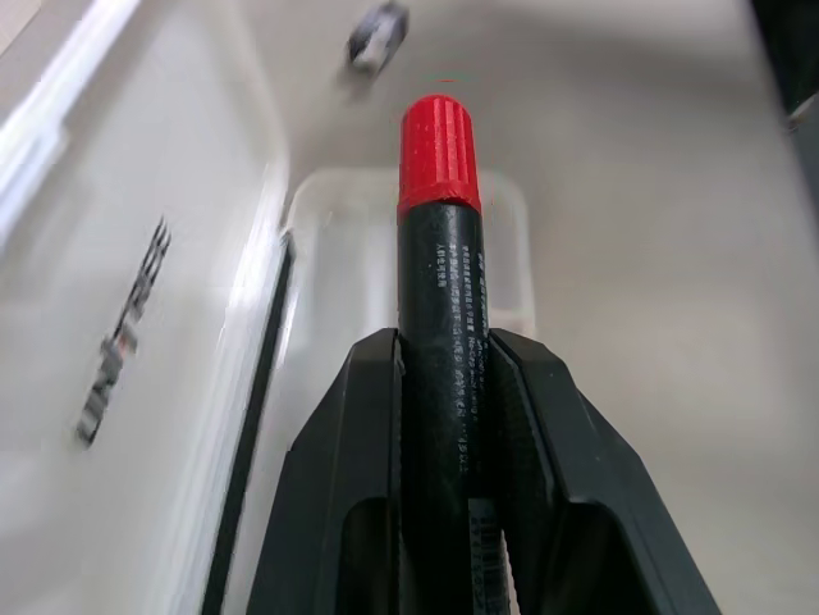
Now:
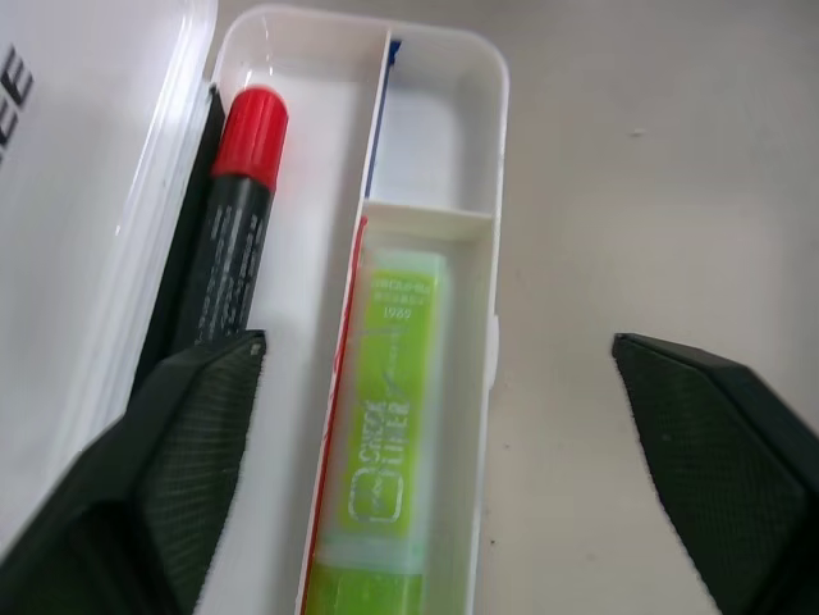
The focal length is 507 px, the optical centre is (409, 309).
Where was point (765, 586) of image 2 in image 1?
on the gripper
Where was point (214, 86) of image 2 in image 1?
[288, 230]
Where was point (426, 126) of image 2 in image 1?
hidden
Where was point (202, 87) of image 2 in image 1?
[277, 237]
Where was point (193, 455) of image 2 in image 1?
on the gripper
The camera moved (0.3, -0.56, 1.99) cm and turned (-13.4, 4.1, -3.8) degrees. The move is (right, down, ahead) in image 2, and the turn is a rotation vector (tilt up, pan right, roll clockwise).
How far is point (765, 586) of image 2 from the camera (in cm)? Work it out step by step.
Same point in image 1: it moves with the camera, so can't triangulate
Estimated depth ≈ 6.2 cm
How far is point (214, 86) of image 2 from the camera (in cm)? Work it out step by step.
Same point in image 1: (288, 230)
Lens distortion: small
Corrected for the turn = (288, 230) rotated by (13.4, -4.1, 3.8) degrees = (249, 88)
Shift in x = 249 − 214 = 35 px
Pixels from centre = 249 − 409 = -160 px
Depth = (focal length × move right − pixels from centre × move ahead) / shift = (507 × 0.3 − (-160) × 1.99) / 35 = (152.1 − (-318.4)) / 35 = 470.5 / 35 = 13.4 cm
